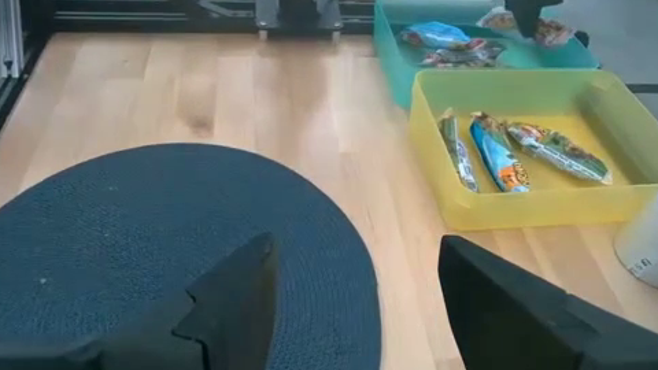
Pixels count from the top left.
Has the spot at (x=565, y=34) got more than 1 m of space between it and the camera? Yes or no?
No.

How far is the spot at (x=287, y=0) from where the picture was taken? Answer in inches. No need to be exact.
Around 25 in.

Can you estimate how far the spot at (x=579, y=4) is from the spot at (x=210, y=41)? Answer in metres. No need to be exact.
Around 2.94 m.

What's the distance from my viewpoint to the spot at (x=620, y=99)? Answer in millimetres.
Around 527 mm.

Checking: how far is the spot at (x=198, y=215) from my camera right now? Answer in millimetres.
Around 425 mm.

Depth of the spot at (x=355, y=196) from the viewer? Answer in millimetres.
Around 466 mm.

